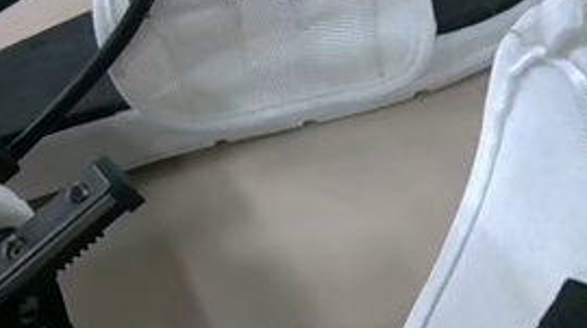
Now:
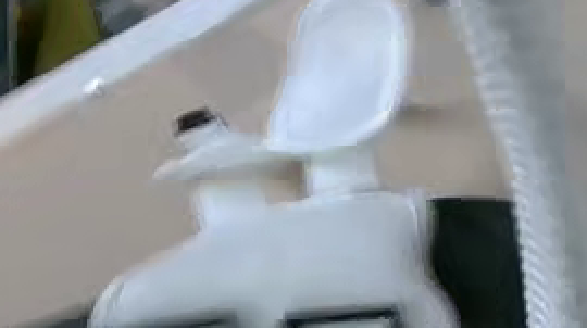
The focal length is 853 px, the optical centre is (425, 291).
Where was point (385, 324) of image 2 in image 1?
out of view
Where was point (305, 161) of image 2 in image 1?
out of view
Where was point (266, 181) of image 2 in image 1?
out of view
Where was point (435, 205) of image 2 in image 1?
out of view
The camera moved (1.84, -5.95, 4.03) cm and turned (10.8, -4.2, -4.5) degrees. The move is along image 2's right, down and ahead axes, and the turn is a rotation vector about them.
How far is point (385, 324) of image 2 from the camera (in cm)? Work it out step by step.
Match in image 1: out of view, so can't triangulate
Depth ≈ 22.8 cm
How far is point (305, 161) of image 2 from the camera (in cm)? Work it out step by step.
Match in image 1: out of view, so can't triangulate
Depth ≈ 30.0 cm
